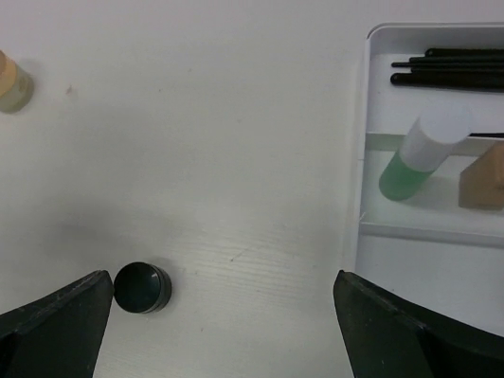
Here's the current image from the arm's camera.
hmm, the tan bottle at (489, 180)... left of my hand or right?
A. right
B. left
A. right

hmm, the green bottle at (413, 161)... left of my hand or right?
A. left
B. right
B. right

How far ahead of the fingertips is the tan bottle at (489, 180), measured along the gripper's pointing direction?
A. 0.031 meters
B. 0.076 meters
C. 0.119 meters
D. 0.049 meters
C. 0.119 meters

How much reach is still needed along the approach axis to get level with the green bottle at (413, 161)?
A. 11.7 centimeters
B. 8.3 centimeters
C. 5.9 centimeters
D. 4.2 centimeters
A. 11.7 centimeters

